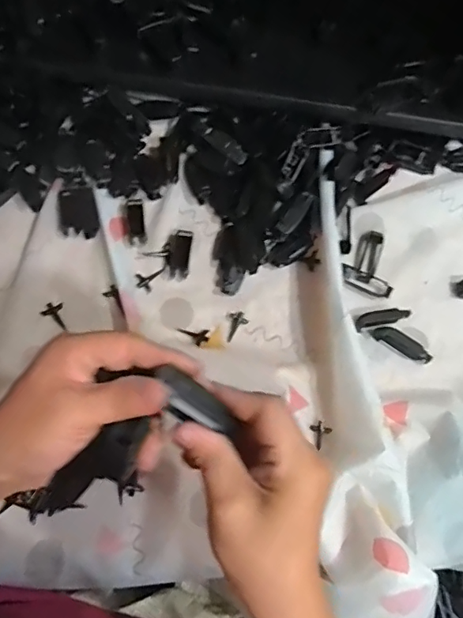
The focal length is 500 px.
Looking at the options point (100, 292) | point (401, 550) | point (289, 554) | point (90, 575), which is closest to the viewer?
point (289, 554)

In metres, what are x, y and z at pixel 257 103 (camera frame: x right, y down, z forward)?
(0.026, -0.208, 0.501)

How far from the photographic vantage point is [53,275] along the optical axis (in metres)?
0.472

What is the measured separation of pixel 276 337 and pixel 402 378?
12.2cm

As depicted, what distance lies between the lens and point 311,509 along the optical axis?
242 mm

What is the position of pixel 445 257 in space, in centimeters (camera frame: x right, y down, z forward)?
(21.5, -5.2, 50.0)

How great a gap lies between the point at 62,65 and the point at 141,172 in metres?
0.123

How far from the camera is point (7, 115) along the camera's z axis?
502mm

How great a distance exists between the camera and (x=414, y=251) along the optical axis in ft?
1.640

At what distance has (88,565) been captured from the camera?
401 millimetres

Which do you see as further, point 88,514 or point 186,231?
point 186,231

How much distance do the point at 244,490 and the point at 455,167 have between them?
44.0 centimetres

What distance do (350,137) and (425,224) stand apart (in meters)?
0.117

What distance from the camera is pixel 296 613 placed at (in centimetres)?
24.2

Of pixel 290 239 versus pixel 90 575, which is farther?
pixel 290 239

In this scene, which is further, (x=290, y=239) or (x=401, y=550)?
(x=290, y=239)

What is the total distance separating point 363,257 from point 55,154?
32.6 centimetres

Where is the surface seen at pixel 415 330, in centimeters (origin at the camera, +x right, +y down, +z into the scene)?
(17.5, 2.1, 47.2)

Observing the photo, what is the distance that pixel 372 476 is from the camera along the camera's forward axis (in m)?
0.380

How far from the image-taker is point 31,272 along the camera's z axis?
471 mm

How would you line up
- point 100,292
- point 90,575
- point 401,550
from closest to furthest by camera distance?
point 401,550, point 90,575, point 100,292

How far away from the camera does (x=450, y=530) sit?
0.406 m

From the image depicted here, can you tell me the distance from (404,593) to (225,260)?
1.020 ft
